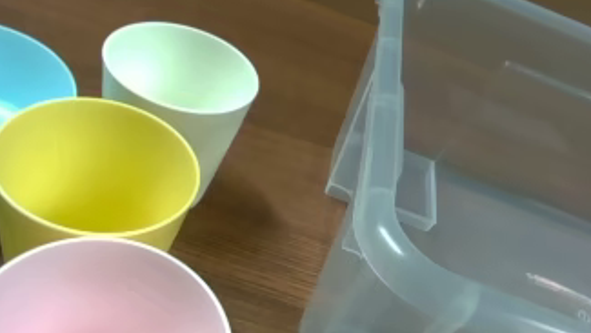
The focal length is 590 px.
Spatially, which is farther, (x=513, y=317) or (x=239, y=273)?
(x=239, y=273)

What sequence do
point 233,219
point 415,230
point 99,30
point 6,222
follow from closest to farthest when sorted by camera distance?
point 6,222
point 233,219
point 415,230
point 99,30

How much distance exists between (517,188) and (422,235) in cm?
10.6

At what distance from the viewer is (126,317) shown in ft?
0.676

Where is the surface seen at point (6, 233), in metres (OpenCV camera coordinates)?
(-0.103, 0.024, 0.209)

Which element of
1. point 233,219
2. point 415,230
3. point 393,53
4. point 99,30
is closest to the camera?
point 393,53

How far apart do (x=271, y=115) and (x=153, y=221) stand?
0.181m

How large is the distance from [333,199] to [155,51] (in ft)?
0.475

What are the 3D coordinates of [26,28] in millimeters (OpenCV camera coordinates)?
(-188, -97, 407)

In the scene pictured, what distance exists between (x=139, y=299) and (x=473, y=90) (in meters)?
0.278

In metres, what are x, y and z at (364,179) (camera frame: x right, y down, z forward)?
(0.021, 0.004, 0.179)

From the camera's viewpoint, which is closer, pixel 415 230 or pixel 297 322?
pixel 297 322

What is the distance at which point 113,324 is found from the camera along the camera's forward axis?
209 mm

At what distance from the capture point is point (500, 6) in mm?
364

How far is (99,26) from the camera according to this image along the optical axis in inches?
17.21

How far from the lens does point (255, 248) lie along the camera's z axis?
0.324 m

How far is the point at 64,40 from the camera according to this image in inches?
16.11

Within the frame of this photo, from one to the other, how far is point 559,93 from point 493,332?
280 millimetres

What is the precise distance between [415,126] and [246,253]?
168 millimetres

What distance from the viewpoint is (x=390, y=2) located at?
28.5 centimetres

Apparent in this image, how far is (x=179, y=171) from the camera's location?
240 millimetres

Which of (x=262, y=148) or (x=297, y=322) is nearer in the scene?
(x=297, y=322)

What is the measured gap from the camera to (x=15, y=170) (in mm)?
225
